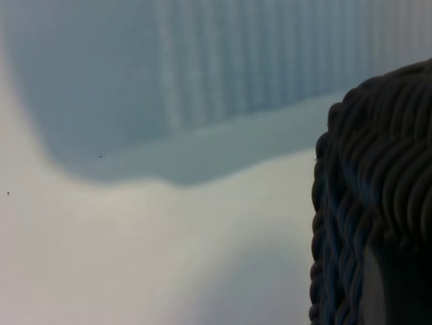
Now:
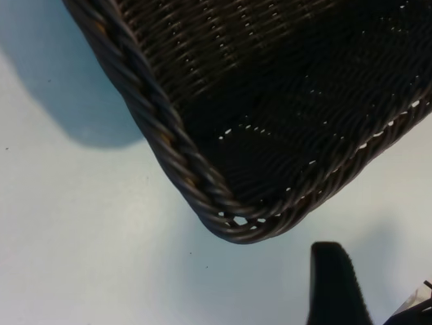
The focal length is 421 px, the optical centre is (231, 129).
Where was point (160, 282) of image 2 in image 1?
out of view
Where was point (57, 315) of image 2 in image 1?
out of view
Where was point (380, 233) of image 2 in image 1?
out of view
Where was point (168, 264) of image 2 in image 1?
out of view
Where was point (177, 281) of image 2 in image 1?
out of view
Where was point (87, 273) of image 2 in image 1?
out of view
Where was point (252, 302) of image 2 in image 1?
out of view
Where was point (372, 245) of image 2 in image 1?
out of view
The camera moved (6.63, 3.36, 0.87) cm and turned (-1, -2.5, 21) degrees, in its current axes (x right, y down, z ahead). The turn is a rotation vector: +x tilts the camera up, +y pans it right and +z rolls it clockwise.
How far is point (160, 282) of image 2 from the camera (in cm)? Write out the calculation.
In image 1: out of view, so can't triangulate
Depth: about 19.8 cm
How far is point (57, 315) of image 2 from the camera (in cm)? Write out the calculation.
In image 1: out of view, so can't triangulate
Depth: about 17.8 cm
